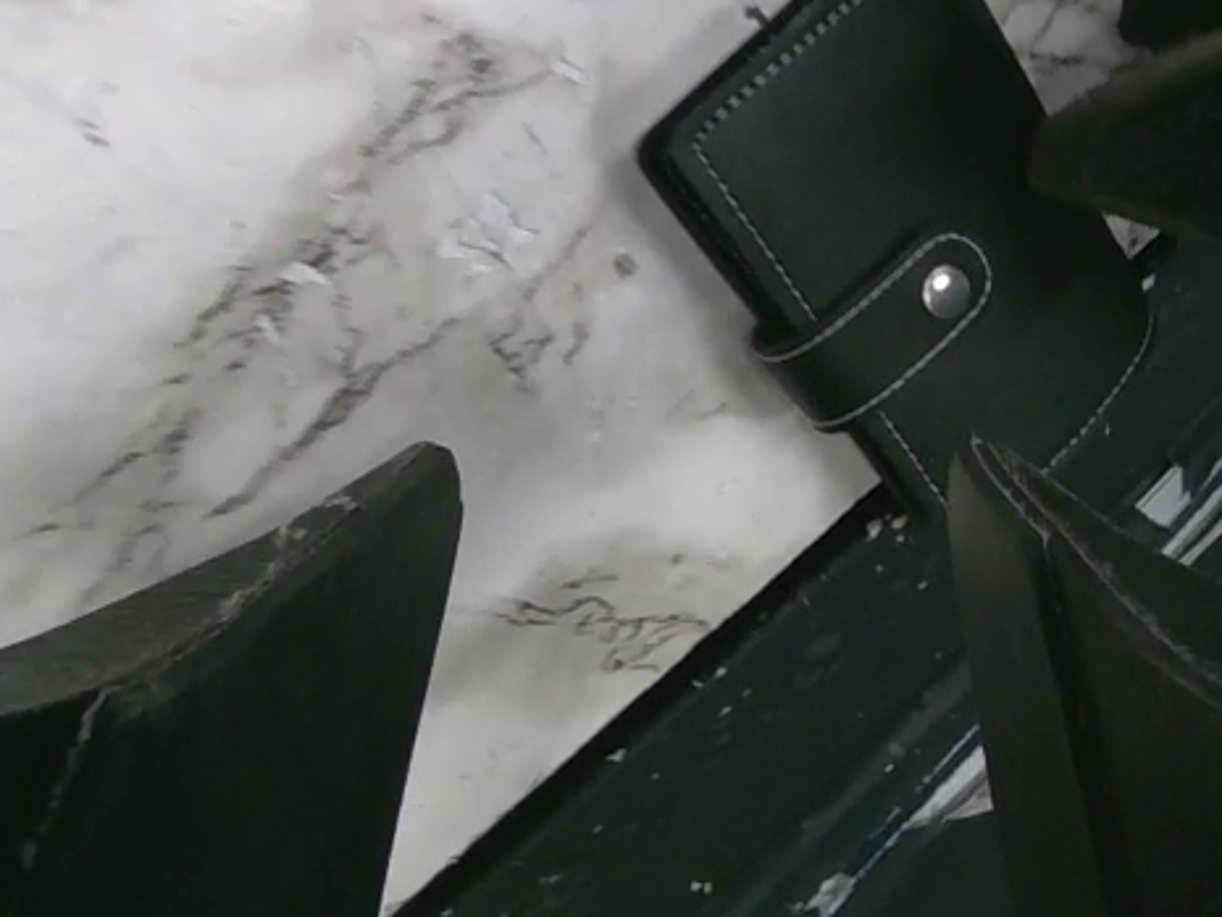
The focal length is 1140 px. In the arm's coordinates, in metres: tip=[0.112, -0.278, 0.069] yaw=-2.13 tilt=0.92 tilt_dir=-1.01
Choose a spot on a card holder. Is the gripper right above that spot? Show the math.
Card holder: pixel (942, 292)
Going straight down, the gripper lands at: (549, 412)
Error right in the image ≈ 0.066 m
Error up in the image ≈ 0.020 m
Image right, in the arm's axes = (cos(yaw), sin(yaw)) = (cos(-2.13), sin(-2.13)) = (-0.531, -0.848)
Image up, in the arm's axes = (-sin(yaw), cos(yaw)) = (0.848, -0.531)
Move = error right × image right + error up × image up = 0.066 × (-0.531, -0.848) + 0.020 × (0.848, -0.531) = (-0.018, -0.067) m
Target = tip + move = (0.112, -0.278) + (-0.018, -0.067) = (0.094, -0.345) m
Length of the move = √((-0.018)² + (-0.067)²) = 0.069 m
Lined up (within 0.02 m)? 0.069 ≥ 0.02, so no
